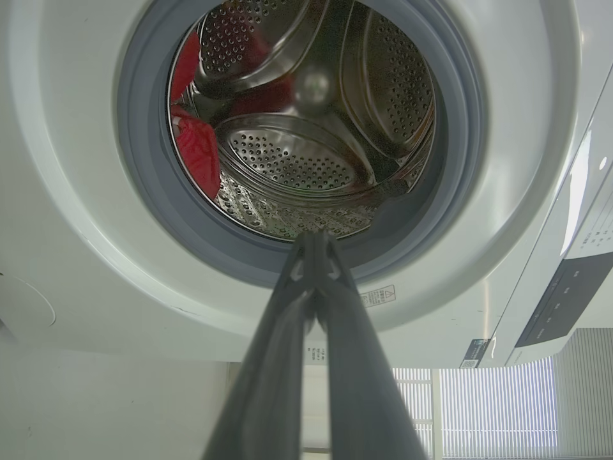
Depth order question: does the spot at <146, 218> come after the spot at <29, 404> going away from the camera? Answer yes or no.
No.
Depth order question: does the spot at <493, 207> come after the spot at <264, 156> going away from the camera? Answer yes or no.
No.
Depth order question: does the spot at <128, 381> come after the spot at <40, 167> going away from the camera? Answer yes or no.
Yes.
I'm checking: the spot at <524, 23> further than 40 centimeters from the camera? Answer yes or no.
No.
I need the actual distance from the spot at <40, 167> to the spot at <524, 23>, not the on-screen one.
Measured point to point, the spot at <40, 167> and the spot at <524, 23> are 45.6 centimeters apart.
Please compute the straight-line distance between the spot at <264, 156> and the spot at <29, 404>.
Going straight from the spot at <264, 156> to the spot at <29, 404> covers 62.9 centimeters.
